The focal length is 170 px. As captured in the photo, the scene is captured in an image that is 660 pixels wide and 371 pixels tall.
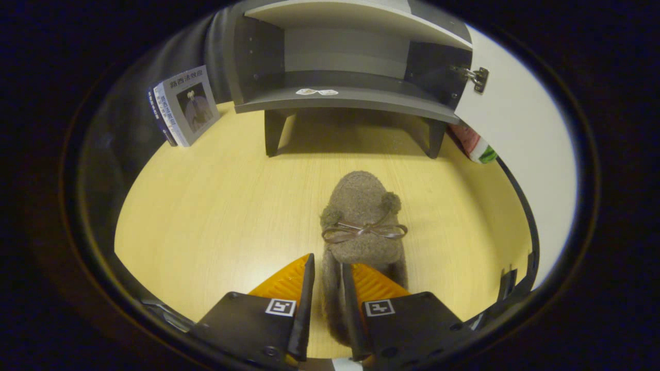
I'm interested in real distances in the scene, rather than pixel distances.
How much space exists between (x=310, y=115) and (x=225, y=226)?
14.4 centimetres

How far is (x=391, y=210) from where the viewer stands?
0.224 feet

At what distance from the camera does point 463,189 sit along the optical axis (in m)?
0.118

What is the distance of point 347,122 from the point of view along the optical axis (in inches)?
6.10

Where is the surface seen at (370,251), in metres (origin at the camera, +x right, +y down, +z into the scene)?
(0.015, 0.027, 0.063)

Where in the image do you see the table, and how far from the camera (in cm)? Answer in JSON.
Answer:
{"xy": [206, 216], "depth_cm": 9.3}

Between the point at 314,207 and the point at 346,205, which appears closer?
the point at 346,205

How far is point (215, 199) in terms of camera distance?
10.0 centimetres

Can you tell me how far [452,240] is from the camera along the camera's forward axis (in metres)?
0.092

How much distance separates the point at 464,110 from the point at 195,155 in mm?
238

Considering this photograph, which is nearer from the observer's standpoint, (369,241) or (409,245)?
(369,241)

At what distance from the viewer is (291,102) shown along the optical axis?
3.04 inches

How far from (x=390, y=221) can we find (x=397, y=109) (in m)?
0.074

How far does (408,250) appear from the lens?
0.294 feet

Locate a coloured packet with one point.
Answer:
(477, 147)

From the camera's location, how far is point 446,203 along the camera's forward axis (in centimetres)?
10.9

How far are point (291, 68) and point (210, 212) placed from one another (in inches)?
8.18

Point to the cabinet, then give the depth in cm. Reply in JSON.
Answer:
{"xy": [340, 98], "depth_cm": 7.9}

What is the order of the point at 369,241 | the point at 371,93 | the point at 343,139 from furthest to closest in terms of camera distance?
the point at 343,139
the point at 371,93
the point at 369,241

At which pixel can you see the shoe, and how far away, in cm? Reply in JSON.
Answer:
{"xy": [361, 221], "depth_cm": 6.7}

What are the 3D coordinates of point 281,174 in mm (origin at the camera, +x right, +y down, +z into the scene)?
(-37, -14, 115)
